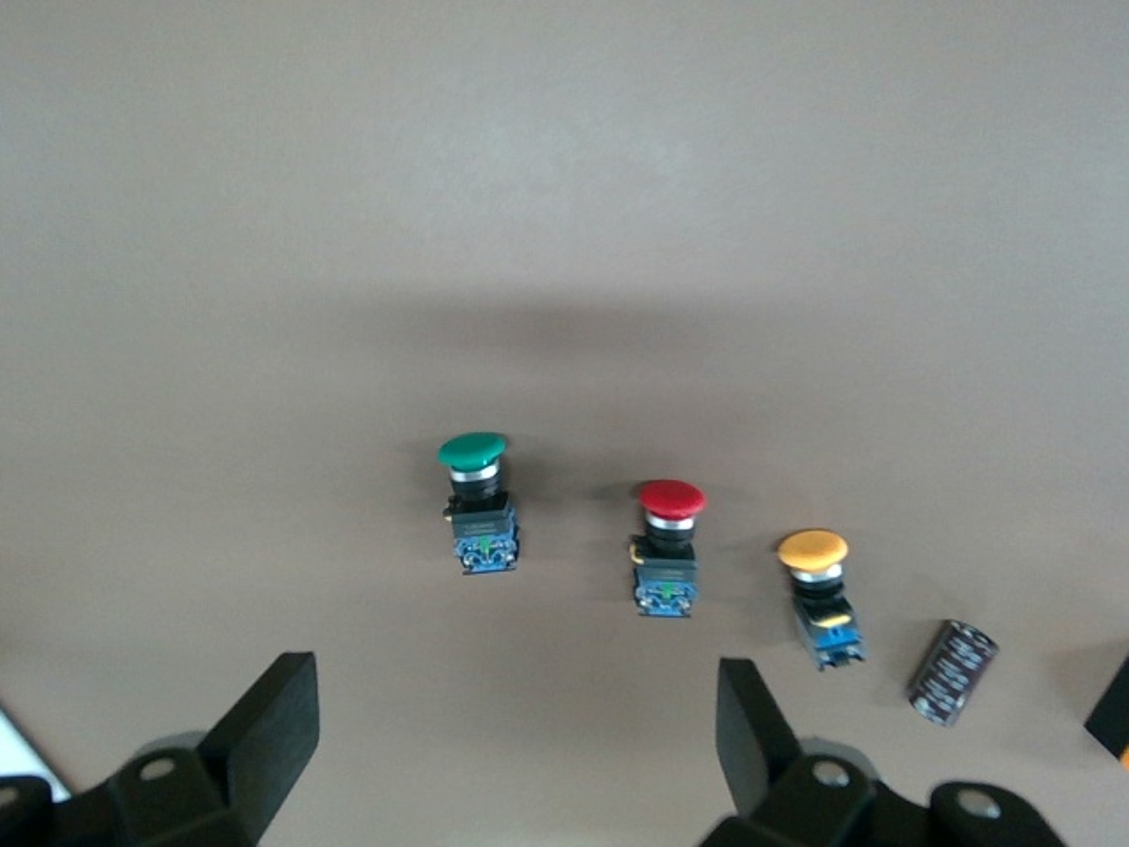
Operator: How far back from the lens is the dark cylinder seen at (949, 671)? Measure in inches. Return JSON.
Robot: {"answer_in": 17}
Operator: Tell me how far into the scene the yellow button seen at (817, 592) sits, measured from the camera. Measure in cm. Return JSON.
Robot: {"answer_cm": 41}
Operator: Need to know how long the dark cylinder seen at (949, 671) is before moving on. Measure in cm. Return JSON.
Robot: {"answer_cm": 7}
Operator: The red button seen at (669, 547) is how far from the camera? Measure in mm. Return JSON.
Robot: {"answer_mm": 401}
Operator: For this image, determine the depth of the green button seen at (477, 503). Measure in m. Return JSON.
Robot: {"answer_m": 0.40}
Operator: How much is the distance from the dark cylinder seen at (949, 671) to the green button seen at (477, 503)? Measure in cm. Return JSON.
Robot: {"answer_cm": 32}
